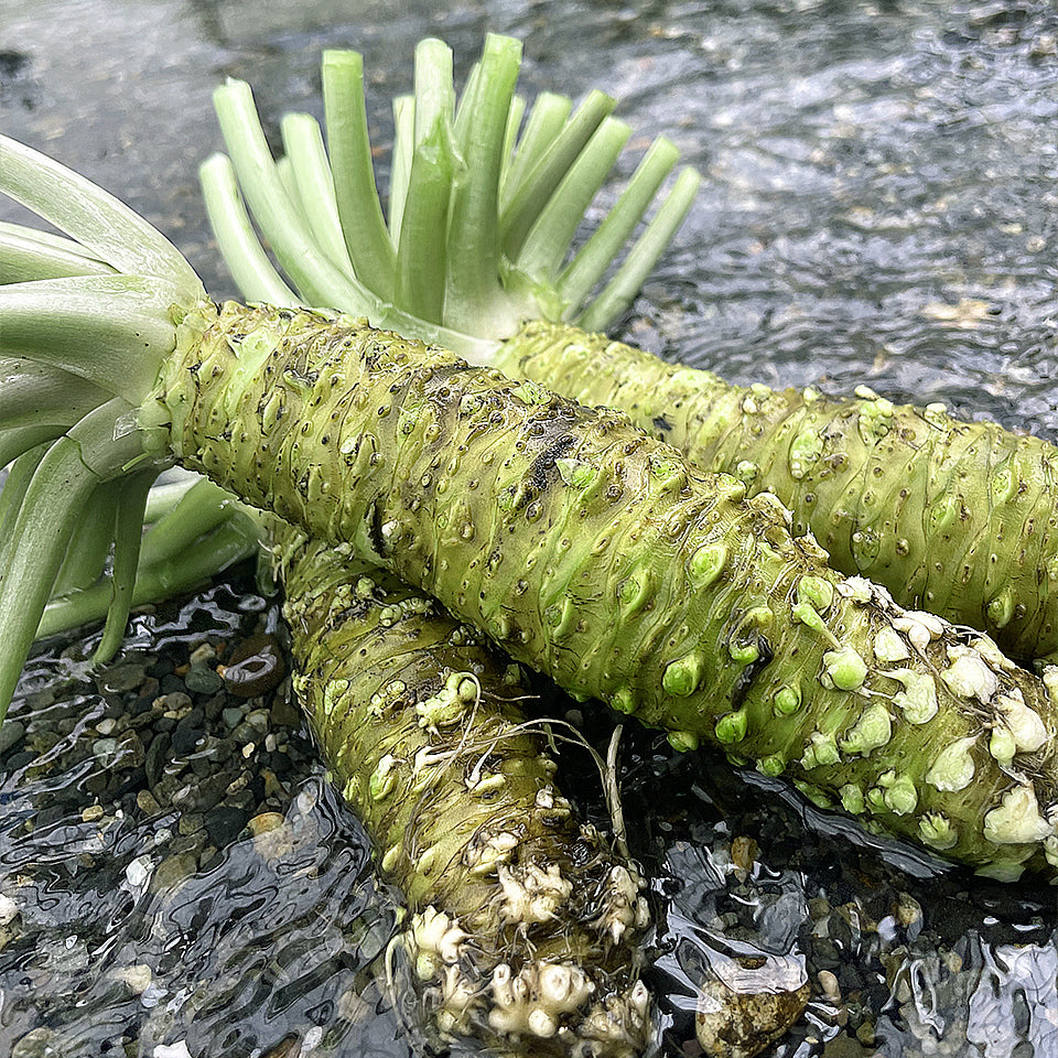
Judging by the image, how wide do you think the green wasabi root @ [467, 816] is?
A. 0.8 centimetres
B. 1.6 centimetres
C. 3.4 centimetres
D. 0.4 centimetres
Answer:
C. 3.4 centimetres
